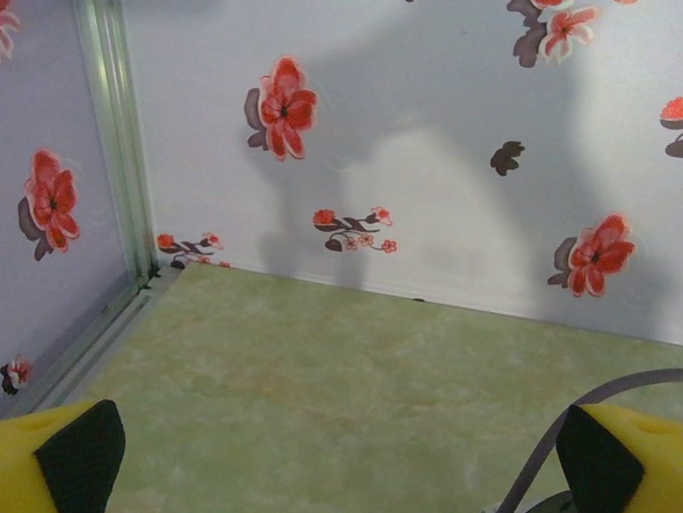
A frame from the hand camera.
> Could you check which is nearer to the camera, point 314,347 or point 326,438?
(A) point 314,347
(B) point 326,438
(B)
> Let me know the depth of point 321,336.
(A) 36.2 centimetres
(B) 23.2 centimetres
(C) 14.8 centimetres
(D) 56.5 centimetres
(D)
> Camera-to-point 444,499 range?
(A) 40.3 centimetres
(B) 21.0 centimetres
(A)
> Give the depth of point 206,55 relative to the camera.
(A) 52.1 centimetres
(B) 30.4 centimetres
(A)
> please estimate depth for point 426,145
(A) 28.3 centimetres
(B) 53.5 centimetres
(B)
